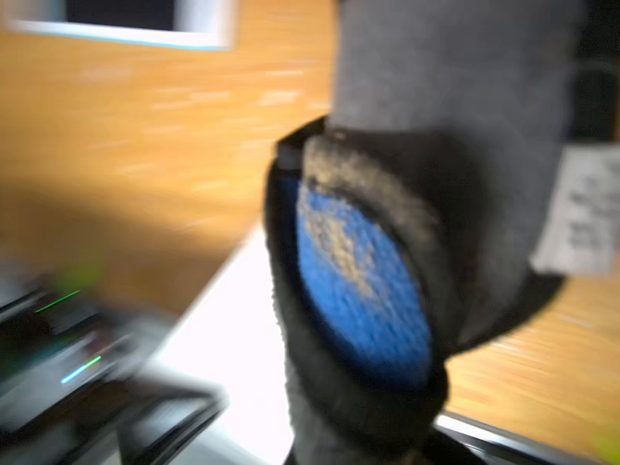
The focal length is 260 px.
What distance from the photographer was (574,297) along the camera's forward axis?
0.547 ft

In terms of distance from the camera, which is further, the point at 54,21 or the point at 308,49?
the point at 54,21

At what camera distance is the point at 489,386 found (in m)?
0.197

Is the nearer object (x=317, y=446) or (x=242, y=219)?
(x=317, y=446)

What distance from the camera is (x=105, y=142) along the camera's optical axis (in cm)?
33.2

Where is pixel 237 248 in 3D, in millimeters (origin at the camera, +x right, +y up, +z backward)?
(-73, -15, -275)

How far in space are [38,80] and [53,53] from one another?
0.046 metres

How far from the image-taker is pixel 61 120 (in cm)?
35.8

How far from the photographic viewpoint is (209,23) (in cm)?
24.7

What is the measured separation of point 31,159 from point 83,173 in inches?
4.38

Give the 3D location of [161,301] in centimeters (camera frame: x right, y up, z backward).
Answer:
(-18.1, -7.9, -33.5)

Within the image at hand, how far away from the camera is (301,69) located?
0.220m

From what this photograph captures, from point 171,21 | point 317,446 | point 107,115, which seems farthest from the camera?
point 107,115

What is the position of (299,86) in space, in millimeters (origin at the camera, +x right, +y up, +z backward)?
(-8, 117, -223)

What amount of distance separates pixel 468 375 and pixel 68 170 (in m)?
0.510

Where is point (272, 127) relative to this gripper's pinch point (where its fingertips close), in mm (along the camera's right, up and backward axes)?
(-41, 139, -144)

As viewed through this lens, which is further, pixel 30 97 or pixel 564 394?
pixel 30 97

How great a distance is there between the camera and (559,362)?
0.176 metres

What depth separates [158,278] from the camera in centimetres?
33.1

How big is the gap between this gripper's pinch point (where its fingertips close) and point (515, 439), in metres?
0.211

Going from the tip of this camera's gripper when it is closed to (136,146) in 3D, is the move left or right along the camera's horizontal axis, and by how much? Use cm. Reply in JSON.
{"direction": "left", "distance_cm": 20.4}

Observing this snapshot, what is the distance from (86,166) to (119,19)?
0.168 meters

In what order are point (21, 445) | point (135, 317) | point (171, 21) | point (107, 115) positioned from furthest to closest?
point (135, 317) → point (107, 115) → point (171, 21) → point (21, 445)

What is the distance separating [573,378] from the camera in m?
0.174

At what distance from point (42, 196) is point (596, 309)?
2.063ft

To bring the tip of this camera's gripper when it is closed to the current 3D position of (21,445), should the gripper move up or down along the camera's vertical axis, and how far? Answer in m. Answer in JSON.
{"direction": "down", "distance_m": 0.055}

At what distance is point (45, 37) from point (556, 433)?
2.121 ft
